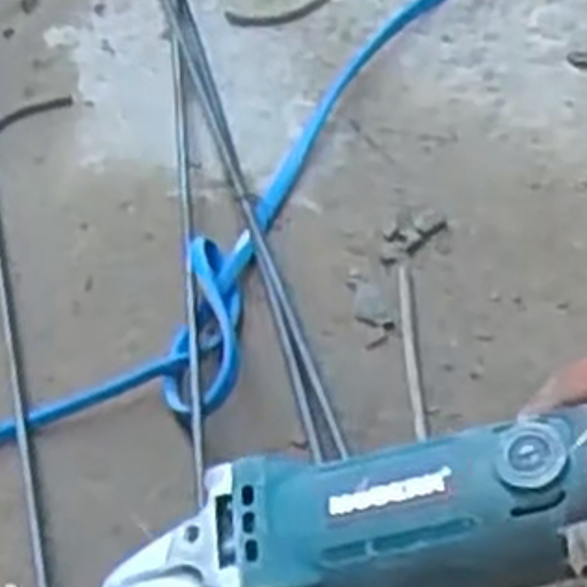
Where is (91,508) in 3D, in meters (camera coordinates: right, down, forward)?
(-0.097, 0.103, 0.648)

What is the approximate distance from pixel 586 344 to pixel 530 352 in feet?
0.10

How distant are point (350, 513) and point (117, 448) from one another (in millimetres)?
202

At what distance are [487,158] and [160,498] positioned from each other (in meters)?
0.28

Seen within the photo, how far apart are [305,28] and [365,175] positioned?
0.414ft

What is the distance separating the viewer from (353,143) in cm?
78.4

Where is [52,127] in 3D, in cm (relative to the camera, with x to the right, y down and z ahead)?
(-14.5, -10.0, 80.0)

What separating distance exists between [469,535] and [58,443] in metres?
0.26

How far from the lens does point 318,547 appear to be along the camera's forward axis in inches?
19.48

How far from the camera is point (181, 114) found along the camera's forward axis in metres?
0.80

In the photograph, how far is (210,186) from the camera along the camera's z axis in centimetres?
76.9

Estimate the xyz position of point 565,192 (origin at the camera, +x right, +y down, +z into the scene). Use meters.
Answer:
(0.151, -0.057, 0.759)

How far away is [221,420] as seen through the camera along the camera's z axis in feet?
2.15

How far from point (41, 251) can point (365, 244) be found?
0.590 ft

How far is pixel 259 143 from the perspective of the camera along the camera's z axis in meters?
0.78

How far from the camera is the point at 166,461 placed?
65.1 cm

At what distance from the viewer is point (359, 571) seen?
495 millimetres

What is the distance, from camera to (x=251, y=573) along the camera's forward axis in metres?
0.50
